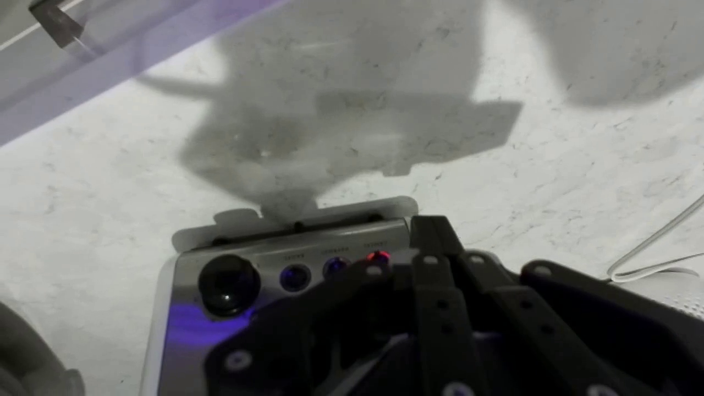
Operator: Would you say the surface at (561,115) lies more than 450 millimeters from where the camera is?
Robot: No
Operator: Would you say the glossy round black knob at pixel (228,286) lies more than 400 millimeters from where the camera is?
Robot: No
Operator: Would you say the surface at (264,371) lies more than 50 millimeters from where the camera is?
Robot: Yes
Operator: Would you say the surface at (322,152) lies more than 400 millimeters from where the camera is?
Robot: No
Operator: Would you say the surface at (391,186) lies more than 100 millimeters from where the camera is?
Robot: Yes
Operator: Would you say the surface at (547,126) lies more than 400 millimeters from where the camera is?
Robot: No
